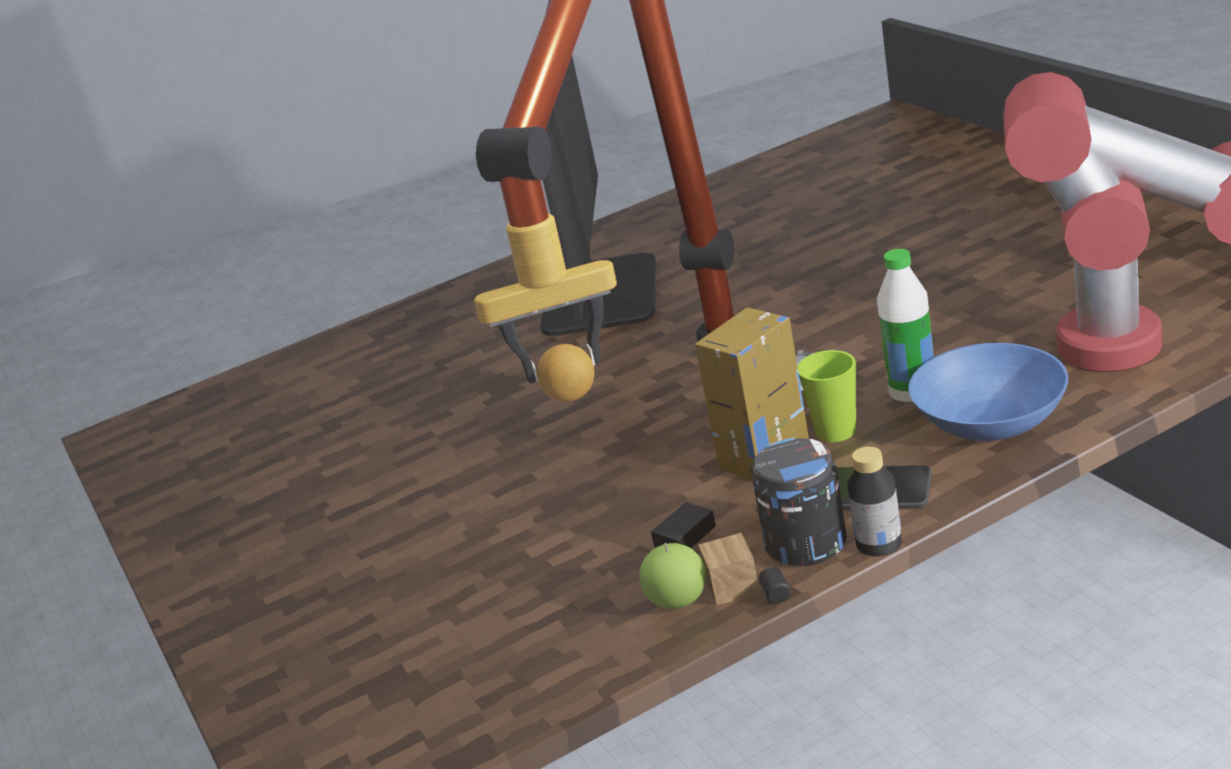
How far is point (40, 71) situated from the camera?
4.21 meters

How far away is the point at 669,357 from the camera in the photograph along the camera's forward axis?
2084mm

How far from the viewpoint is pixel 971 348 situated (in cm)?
184.5

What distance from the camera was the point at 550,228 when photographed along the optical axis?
153.3 cm

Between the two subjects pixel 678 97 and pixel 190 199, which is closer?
pixel 678 97

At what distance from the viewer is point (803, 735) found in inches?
89.07

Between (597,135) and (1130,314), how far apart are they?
2.99 metres

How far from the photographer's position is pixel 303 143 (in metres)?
4.50

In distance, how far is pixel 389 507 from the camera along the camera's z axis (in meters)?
1.89

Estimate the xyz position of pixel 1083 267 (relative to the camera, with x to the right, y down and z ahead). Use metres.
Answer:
(0.557, -0.139, 1.809)

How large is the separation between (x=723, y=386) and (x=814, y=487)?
207mm

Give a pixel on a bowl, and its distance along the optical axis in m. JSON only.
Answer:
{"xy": [989, 389], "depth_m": 1.836}

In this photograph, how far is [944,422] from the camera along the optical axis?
5.653 ft

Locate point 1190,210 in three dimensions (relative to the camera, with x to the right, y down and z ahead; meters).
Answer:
(0.815, -0.246, 2.154)

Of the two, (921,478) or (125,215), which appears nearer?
(921,478)

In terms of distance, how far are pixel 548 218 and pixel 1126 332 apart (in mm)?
754

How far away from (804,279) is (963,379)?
41.8 centimetres

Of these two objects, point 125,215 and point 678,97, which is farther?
point 125,215

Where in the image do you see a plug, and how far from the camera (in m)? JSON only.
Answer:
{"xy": [774, 584], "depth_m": 1.569}
